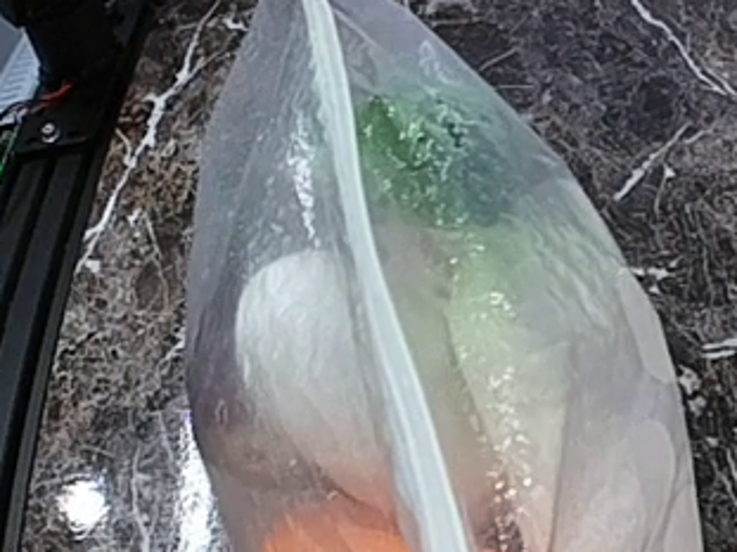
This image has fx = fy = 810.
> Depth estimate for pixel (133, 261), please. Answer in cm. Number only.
46.6
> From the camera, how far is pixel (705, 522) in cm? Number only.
31.8
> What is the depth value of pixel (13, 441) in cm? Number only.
39.8
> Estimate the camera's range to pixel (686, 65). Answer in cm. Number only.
51.7
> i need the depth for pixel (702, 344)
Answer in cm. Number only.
37.5
